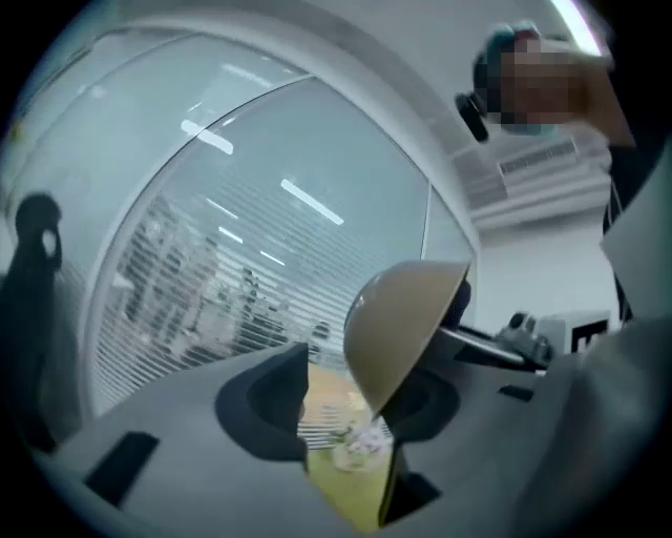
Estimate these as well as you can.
Query: Does the camera see the spot at (x=347, y=212) from a shorter distance than the spot at (x=277, y=334)?
Options: Yes | No
Result: No
Query: How far away does the spot at (x=234, y=168) sit from the point where this was shot?
Options: 54 cm | 37 cm
Result: 37 cm
Query: I need the actual distance from the spot at (x=481, y=240) to the spot at (x=236, y=148), not the on-screen one.
Options: 446 cm | 1794 cm | 895 cm | 223 cm
Result: 223 cm
Query: Tell me the distance between the camera and the spot at (x=236, y=148).
Options: 37 cm | 21 cm
Result: 37 cm
Query: How far back from the lens is the spot at (x=251, y=238)?
Options: 39 cm | 79 cm | 20 cm | 10 cm
Result: 39 cm
